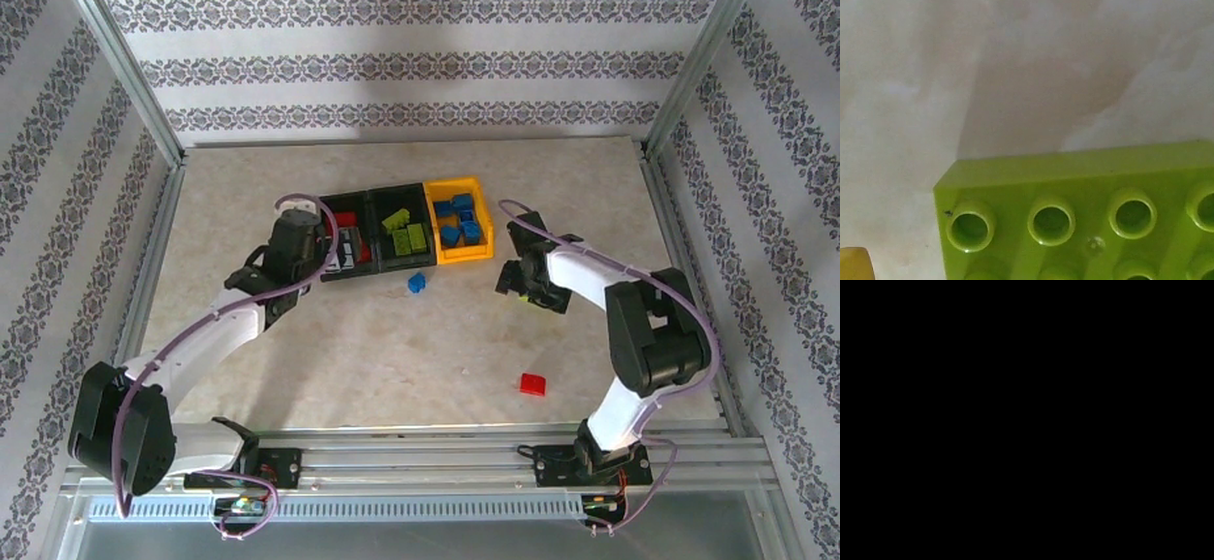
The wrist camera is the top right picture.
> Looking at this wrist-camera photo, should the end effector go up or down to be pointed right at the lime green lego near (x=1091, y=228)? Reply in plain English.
It's up.
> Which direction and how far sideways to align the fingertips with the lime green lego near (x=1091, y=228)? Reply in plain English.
My estimate is 0.007 metres to the right.
